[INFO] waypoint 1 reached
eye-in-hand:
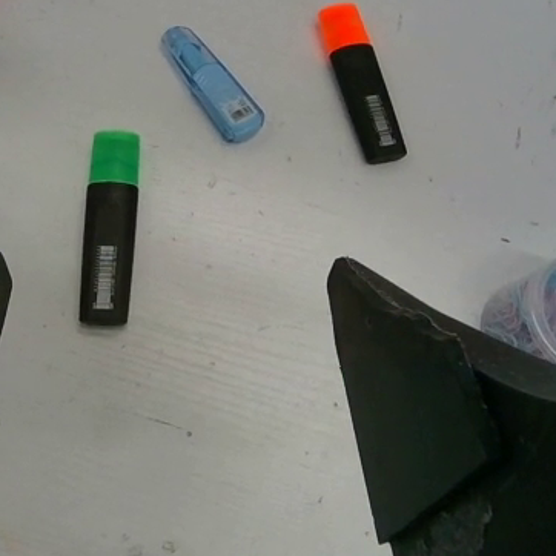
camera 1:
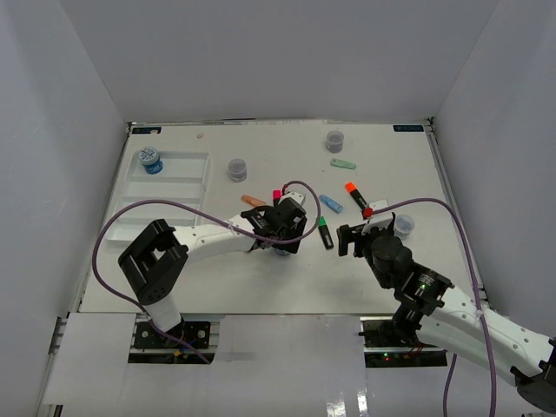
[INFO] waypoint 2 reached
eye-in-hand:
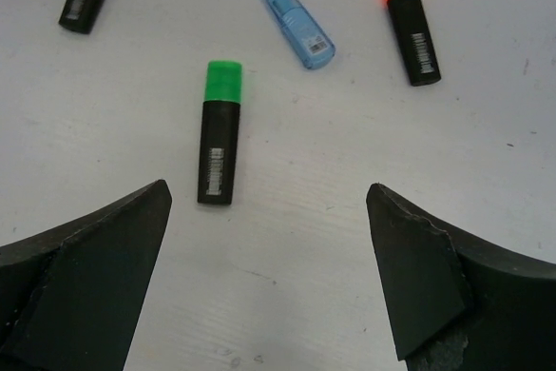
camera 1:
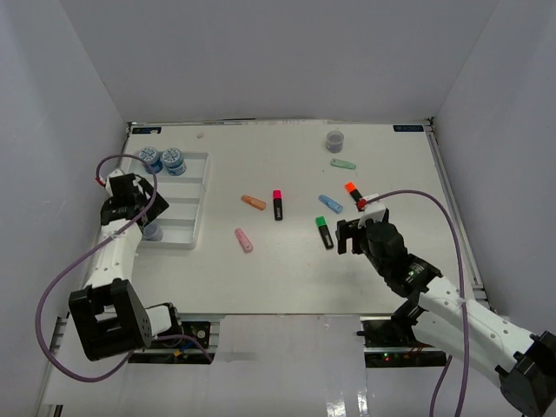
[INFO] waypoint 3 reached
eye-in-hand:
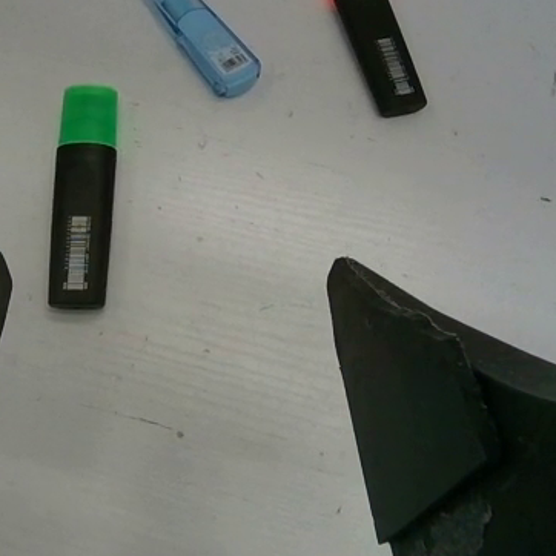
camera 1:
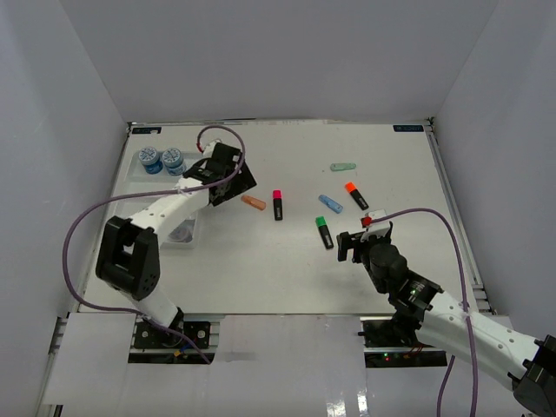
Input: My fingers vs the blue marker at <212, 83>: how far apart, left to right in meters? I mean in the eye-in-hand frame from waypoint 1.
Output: right: 0.017
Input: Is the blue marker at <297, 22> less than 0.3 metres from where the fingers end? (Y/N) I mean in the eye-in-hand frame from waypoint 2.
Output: Y
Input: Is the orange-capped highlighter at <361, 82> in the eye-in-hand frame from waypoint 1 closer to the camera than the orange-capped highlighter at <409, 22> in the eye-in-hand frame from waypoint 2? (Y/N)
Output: N
